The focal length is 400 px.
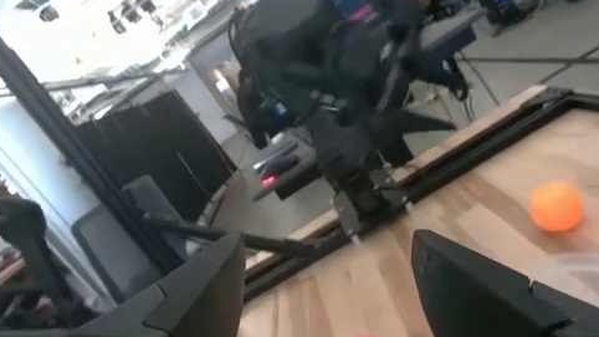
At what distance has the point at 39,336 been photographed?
3.5 centimetres

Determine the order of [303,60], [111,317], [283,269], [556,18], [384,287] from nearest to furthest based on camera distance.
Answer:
[111,317] → [303,60] → [384,287] → [283,269] → [556,18]

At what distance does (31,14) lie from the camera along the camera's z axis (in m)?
3.497

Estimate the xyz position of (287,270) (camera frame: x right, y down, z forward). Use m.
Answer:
(-0.022, 0.185, 0.728)

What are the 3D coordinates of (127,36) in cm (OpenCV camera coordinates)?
(-193.2, -147.6, 449.2)

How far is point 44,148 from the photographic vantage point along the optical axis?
361.8cm

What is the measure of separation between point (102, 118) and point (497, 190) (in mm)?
4241

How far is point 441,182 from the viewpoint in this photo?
2.300ft

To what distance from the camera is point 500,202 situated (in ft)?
1.868

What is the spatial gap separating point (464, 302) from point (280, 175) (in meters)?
1.036

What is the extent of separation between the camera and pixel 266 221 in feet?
10.991

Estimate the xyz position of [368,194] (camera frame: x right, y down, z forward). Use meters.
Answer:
(0.119, 0.046, 0.703)

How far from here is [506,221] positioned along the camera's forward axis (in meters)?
0.525

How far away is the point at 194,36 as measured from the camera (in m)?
4.727

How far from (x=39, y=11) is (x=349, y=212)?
3.986 metres

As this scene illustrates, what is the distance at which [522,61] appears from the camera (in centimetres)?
361.1

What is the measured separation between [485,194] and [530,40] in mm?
4098

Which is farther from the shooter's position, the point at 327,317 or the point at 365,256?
the point at 365,256

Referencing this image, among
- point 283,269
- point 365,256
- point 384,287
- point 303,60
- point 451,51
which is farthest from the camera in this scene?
point 451,51

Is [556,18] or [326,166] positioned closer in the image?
[326,166]

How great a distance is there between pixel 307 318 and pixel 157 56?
4.629 m

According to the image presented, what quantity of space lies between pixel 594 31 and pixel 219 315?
4117mm

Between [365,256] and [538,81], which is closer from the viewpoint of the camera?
[365,256]
